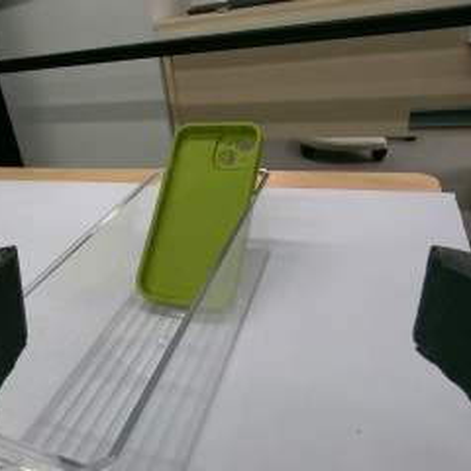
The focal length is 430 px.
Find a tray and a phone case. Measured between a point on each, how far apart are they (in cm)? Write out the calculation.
Tray: at (101, 407), depth: about 24.7 cm
Phone case: at (207, 191), depth: about 33.8 cm
Offset in the image plane: about 15.1 cm
Depth offset = 33.8 - 24.7 = 9.1 cm
Total distance = sqrt(offset in the image plane^2 + depth offset^2) = sqrt(15.1^2 + 9.1^2) = 17.6 cm
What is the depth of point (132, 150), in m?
1.718
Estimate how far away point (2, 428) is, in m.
0.232
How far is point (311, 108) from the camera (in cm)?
141.3
